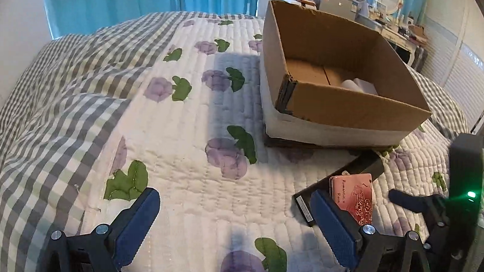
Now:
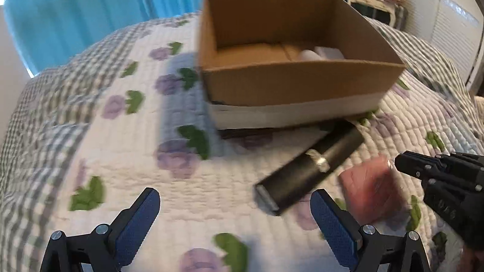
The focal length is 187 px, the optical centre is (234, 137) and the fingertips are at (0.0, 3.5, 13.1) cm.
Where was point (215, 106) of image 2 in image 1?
[281, 114]
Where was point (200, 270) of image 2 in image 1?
out of view
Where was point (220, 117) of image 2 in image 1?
[282, 126]
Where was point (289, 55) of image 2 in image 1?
[330, 79]
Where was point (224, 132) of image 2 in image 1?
[272, 140]
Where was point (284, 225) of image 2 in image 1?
[315, 236]
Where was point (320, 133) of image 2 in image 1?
[350, 157]
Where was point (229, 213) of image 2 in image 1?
[269, 219]
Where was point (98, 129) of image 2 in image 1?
[140, 108]
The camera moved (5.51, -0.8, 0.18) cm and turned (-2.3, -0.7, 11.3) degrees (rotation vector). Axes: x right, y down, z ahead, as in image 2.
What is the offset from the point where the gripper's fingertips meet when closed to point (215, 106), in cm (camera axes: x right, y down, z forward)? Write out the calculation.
Same point in image 1: (281, 114)
Lens distortion: small
Corrected for the turn = (281, 114) rotated by (2.3, 0.7, -11.3) degrees = (278, 97)
Shift in x = 278 − 215 = 63 px
Pixels from centre = 278 − 234 = 44 px
Depth = (focal length × move right − pixels from centre × move ahead) ÷ shift = (187 × 5.51 − 44 × 0.18) ÷ 63 = (1030.37 − 7.92) ÷ 63 = 1022.45 ÷ 63 = 16.2 cm
Right of the camera = (x − centre x) × depth ÷ focal length = (215 − 234) × 16.2 ÷ 187 = -1.6 cm
Down from the camera = (y − centre y) × depth ÷ focal length = (106 − 137) × 16.2 ÷ 187 = -2.7 cm
From the fingertips = (right, down, depth) − fingertips = (-1.6, -2.7, 16.2) − (0.0, 3.5, 13.1) = (-1.6, -6.2, 3.1) cm
Would closing now pinch that exact spot? no
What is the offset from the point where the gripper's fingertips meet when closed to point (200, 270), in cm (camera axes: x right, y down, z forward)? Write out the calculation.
Same point in image 1: out of view, so can't triangulate
Depth by eye ≈ 12.3 cm
Right of the camera ≈ -2.8 cm
Down from the camera ≈ 10.9 cm
From the fingertips = (right, down, depth) − fingertips = (-2.8, 10.9, 12.3) − (0.0, 3.5, 13.1) = (-2.8, 7.4, -0.8) cm
Would closing now pinch that exact spot? no
